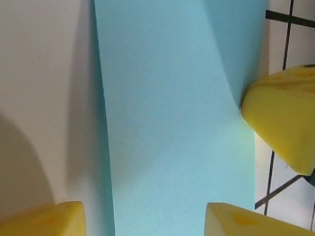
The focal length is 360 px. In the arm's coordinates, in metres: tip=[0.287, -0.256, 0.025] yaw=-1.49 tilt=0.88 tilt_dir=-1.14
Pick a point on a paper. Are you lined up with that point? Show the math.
Paper: at (176, 79)
Where the gripper would land if lowered vertically: (102, 199)
Gap right in the image ≈ 0.034 m
Gap up in the image ≈ 0.032 m
Image right, in the arm's axes = (cos(yaw), sin(yaw)) = (cos(-1.49), sin(-1.49)) = (0.081, -0.997)
Image up, in the arm's axes = (-sin(yaw), cos(yaw)) = (0.997, 0.081)
Move = gap right · image right + gap up · image up = 0.034 · (0.081, -0.997) + 0.032 · (0.997, 0.081) = (0.035, -0.031) m
New position = tip + move = (0.287, -0.256) + (0.035, -0.031) = (0.322, -0.287) m
Length of the move = √(0.035² + (-0.031)²) = 0.047 m
Lined up (within 0.02 m)? 0.047 ≥ 0.02, so no
